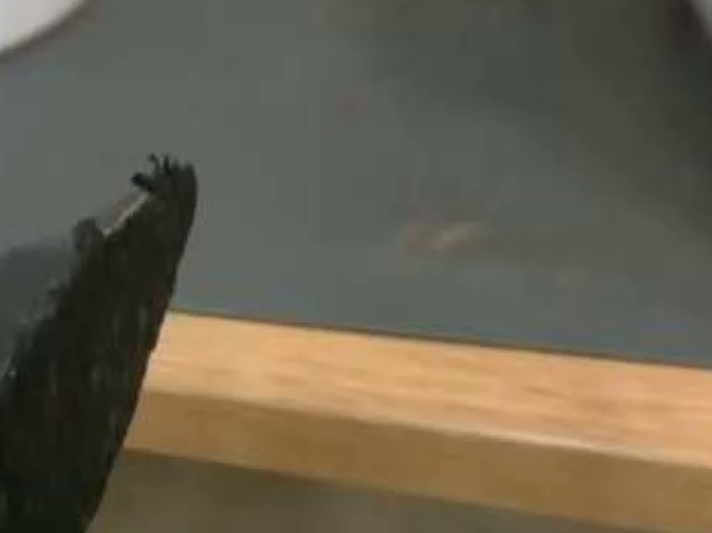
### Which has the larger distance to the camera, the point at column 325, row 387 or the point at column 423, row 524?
The point at column 423, row 524

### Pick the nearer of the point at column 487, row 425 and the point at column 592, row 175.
The point at column 487, row 425

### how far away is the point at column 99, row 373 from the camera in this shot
0.099 meters

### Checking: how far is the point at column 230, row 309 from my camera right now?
0.263 meters

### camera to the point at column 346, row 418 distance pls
0.235 meters

